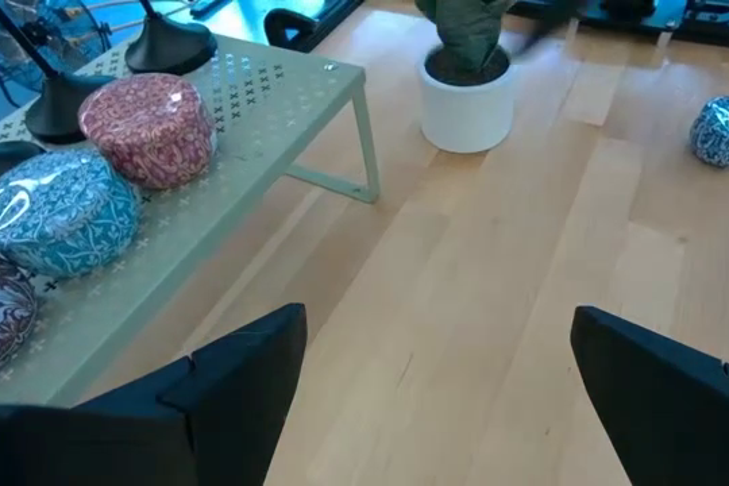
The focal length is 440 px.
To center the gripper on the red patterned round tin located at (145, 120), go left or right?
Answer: left
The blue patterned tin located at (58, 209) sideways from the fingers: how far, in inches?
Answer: 6 left
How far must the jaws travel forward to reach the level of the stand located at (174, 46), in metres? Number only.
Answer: 0.25
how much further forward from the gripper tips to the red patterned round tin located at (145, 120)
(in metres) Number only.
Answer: 0.13
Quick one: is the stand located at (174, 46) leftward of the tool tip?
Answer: Yes.
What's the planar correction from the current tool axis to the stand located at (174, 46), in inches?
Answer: 7 left, then 3 up
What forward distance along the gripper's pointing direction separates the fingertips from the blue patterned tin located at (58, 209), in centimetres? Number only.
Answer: 9
